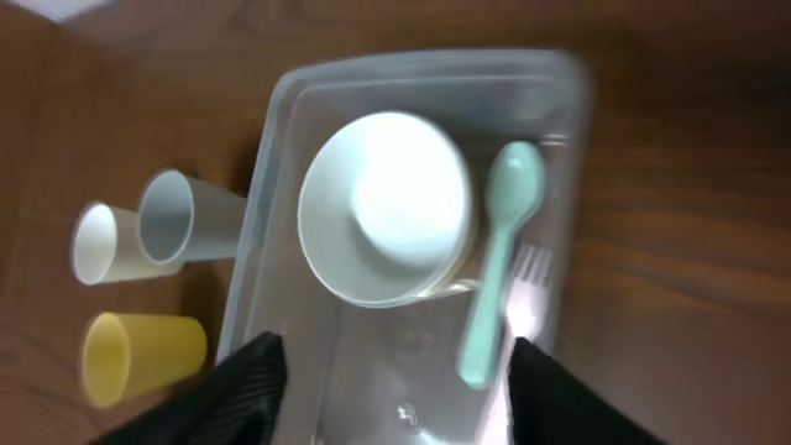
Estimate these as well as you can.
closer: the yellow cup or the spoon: The spoon
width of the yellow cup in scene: 6.5 cm
